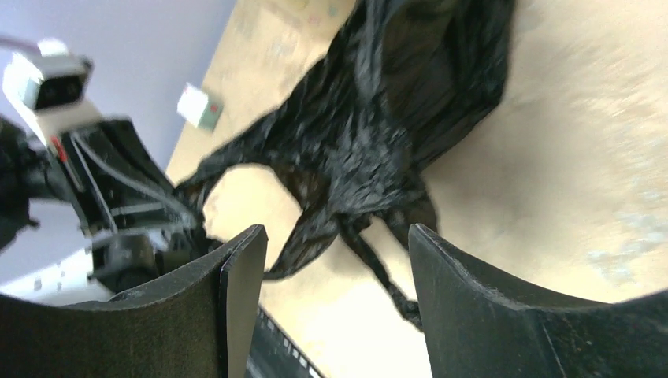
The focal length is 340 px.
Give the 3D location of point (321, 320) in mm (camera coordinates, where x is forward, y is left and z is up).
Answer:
(407, 23, -150)

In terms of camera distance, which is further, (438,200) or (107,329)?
(438,200)

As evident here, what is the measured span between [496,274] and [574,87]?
281 mm

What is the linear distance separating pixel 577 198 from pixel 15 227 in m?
0.519

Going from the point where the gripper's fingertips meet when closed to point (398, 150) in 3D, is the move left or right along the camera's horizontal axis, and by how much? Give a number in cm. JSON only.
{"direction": "right", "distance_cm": 3.7}

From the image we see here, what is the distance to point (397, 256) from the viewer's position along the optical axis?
0.361 metres

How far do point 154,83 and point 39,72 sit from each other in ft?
1.580

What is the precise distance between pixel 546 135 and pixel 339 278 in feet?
0.850

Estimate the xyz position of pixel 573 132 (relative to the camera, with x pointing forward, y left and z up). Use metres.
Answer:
(0.284, -0.196, 0.052)

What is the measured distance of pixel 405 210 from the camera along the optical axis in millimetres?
230

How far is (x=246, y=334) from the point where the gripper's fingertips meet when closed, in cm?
5.6

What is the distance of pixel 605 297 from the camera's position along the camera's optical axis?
251mm

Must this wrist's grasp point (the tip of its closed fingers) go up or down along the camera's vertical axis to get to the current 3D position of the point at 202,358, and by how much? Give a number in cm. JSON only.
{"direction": "down", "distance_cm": 2.4}

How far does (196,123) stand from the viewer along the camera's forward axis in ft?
2.080

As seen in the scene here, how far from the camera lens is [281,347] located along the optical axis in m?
0.434

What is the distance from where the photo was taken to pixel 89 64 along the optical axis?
28.9cm

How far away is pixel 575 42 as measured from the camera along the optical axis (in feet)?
0.973

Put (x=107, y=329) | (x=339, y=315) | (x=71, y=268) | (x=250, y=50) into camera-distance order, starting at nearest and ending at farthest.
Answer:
(x=107, y=329)
(x=339, y=315)
(x=71, y=268)
(x=250, y=50)

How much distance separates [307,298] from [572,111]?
0.340 meters

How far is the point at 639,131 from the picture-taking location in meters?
0.257

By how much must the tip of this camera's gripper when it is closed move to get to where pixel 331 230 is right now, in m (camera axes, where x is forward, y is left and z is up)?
(0.187, 0.007, -0.020)

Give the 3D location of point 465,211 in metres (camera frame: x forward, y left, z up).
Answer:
(0.327, -0.119, -0.016)

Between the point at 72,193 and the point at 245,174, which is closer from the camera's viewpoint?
the point at 72,193

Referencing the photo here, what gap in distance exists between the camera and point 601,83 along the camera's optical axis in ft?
0.913

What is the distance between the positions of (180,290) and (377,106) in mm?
167

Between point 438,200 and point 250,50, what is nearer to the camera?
point 438,200

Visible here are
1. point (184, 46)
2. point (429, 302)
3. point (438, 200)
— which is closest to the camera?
point (429, 302)
